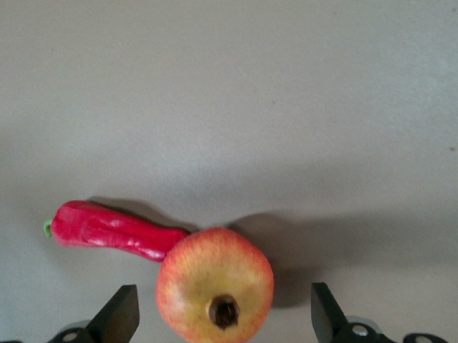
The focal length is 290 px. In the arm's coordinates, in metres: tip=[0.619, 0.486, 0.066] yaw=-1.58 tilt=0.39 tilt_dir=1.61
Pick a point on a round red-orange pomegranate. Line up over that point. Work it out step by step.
Round red-orange pomegranate: pixel (216, 289)
Going straight down, the gripper lands at: (225, 289)
Error right in the image: about -0.005 m
Error up in the image: about 0.000 m
Image right, in the arm's axes = (cos(yaw), sin(yaw)) = (cos(-1.58), sin(-1.58)) = (-0.009, -1.000)
Image up, in the arm's axes = (-sin(yaw), cos(yaw)) = (1.000, -0.009)
Move = error right * image right + error up * image up = -0.005 * (-0.009, -1.000) + 0.000 * (1.000, -0.009) = (0.000, 0.005) m
New position = tip + move = (0.619, 0.486) + (0.000, 0.005) = (0.619, 0.491) m
Distance to move = sqrt(0.000^2 + 0.005^2) = 0.005 m
Lined up before moving (within 0.02 m)? 0.005 < 0.02, so yes
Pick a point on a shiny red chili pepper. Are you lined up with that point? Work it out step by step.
Shiny red chili pepper: pixel (114, 228)
Going straight down, the gripper lands at: (225, 289)
Error right in the image: about -0.108 m
Error up in the image: about 0.017 m
Image right, in the arm's axes = (cos(yaw), sin(yaw)) = (cos(-1.58), sin(-1.58)) = (-0.009, -1.000)
Image up, in the arm's axes = (-sin(yaw), cos(yaw)) = (1.000, -0.009)
Move = error right * image right + error up * image up = -0.108 * (-0.009, -1.000) + 0.017 * (1.000, -0.009) = (0.018, 0.108) m
New position = tip + move = (0.619, 0.486) + (0.018, 0.108) = (0.637, 0.594) m
Distance to move = sqrt(0.018^2 + 0.108^2) = 0.109 m
Lined up (within 0.02 m)? 0.109 >= 0.02, so no
